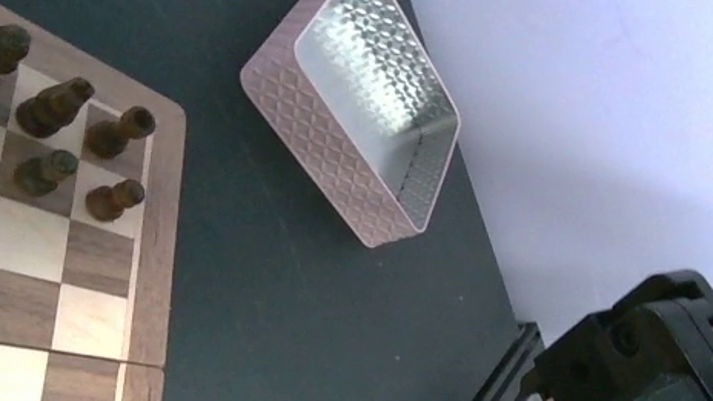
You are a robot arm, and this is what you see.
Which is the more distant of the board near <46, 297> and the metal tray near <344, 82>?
metal tray
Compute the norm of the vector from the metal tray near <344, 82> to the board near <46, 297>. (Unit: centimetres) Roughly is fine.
34
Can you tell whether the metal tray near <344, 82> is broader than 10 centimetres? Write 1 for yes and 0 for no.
1
